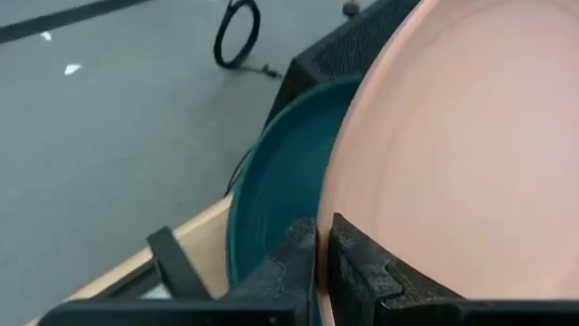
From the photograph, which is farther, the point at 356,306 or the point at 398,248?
the point at 398,248

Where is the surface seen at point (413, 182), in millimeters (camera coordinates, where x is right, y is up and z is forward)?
(48, -8, 131)

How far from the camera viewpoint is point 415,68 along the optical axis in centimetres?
11.5

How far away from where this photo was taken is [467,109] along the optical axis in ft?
0.427

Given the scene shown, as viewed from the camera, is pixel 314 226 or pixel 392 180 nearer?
pixel 314 226

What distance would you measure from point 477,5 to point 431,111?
38 millimetres

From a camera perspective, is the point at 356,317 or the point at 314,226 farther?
the point at 314,226

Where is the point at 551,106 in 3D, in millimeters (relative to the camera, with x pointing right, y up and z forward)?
(110, 24, 142)

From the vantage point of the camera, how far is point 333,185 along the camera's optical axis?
0.330 feet

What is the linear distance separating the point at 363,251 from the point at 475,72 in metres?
0.090

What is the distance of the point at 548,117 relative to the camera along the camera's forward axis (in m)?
0.143

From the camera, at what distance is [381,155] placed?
0.399 feet

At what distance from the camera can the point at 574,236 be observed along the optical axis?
0.543ft

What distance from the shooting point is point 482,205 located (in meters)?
0.145

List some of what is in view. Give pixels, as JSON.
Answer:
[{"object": "dark teal plate", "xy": [275, 192]}]

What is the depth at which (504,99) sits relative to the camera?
0.134 m

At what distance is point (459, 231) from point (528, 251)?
0.046 m
